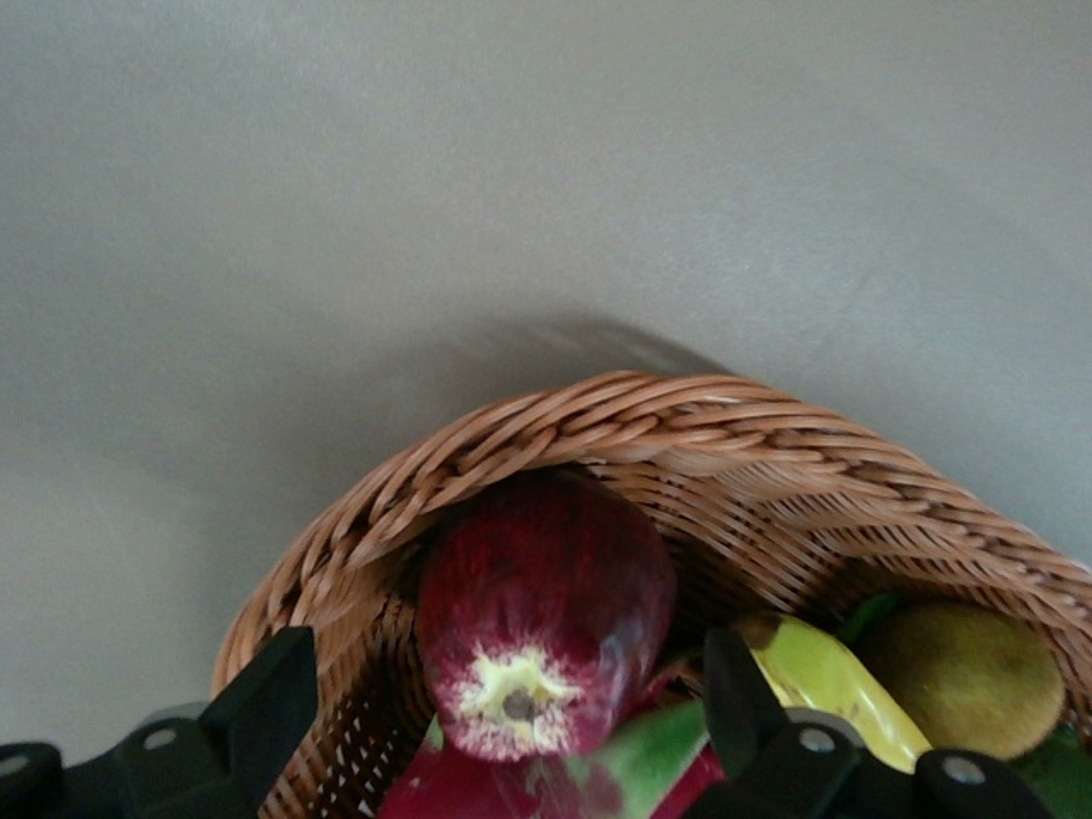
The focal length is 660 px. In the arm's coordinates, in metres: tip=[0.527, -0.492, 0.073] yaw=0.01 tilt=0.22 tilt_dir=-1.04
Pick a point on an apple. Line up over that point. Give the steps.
Apple: pixel (543, 613)
Going straight down, the gripper lands at: (509, 666)
Gap right in the picture ≈ 0.008 m
Gap up in the picture ≈ 0.020 m
Picture right, in the arm's axes = (cos(yaw), sin(yaw)) = (cos(0.01), sin(0.01)) = (1.000, 0.010)
Picture up, in the arm's axes = (-sin(yaw), cos(yaw)) = (-0.010, 1.000)
Move = gap right × picture right + gap up × picture up = 0.008 × (1.000, 0.010) + 0.020 × (-0.010, 1.000) = (0.008, 0.020) m
Target = tip + move = (0.527, -0.492) + (0.008, 0.020) = (0.535, -0.472) m
Length of the move = √(0.008² + 0.020²) = 0.022 m
Lined up before the move (within 0.02 m)? 0.022 ≥ 0.02, so no
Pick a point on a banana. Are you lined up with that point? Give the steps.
Banana: pixel (836, 685)
Going straight down, the gripper lands at: (509, 666)
Gap right in the picture ≈ 0.094 m
Gap up in the picture ≈ -0.024 m
Picture right, in the arm's axes = (cos(yaw), sin(yaw)) = (cos(0.01), sin(0.01)) = (1.000, 0.010)
Picture up, in the arm's axes = (-sin(yaw), cos(yaw)) = (-0.010, 1.000)
Move = gap right × picture right + gap up × picture up = 0.094 × (1.000, 0.010) + (-0.024) × (-0.010, 1.000) = (0.094, -0.023) m
Target = tip + move = (0.527, -0.492) + (0.094, -0.023) = (0.621, -0.515) m
Length of the move = √(0.094² + (-0.023)²) = 0.097 m
Lined up (within 0.02 m)? 0.097 ≥ 0.02, so no
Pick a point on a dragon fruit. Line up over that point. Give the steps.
Dragon fruit: pixel (570, 782)
Going straight down, the gripper lands at: (509, 666)
Gap right in the picture ≈ 0.014 m
Gap up in the picture ≈ -0.033 m
Picture right, in the arm's axes = (cos(yaw), sin(yaw)) = (cos(0.01), sin(0.01)) = (1.000, 0.010)
Picture up, in the arm's axes = (-sin(yaw), cos(yaw)) = (-0.010, 1.000)
Move = gap right × picture right + gap up × picture up = 0.014 × (1.000, 0.010) + (-0.033) × (-0.010, 1.000) = (0.014, -0.033) m
Target = tip + move = (0.527, -0.492) + (0.014, -0.033) = (0.541, -0.525) m
Length of the move = √(0.014² + (-0.033)²) = 0.036 m
Lined up before the move (within 0.02 m)? 0.036 ≥ 0.02, so no
